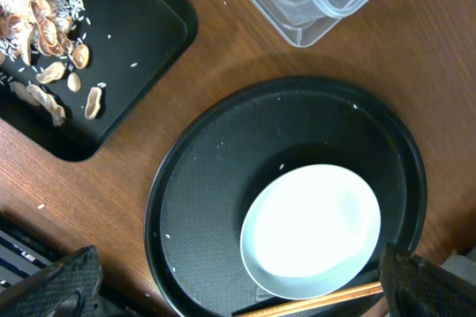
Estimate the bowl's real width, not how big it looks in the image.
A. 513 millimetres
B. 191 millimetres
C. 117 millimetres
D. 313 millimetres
B
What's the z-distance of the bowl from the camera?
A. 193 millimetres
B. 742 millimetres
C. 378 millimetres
C
